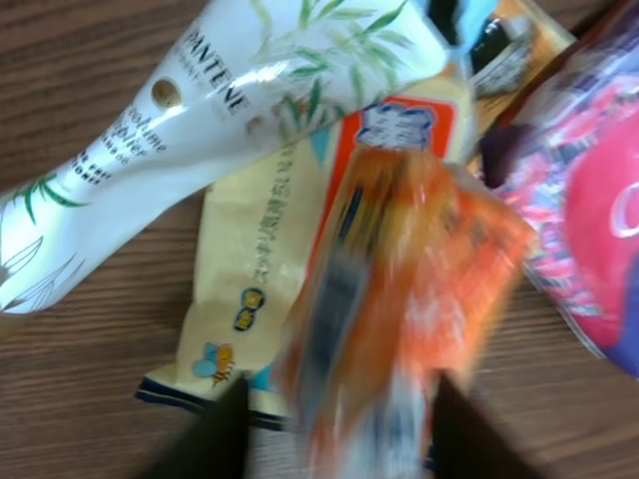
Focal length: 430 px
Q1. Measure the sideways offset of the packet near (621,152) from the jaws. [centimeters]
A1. right 10.0 cm

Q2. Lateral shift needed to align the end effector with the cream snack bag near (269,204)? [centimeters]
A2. left 2.5 cm

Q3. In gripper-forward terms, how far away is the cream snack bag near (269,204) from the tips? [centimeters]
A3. 8.9 cm

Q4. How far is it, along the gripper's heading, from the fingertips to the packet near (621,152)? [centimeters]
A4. 7.7 cm

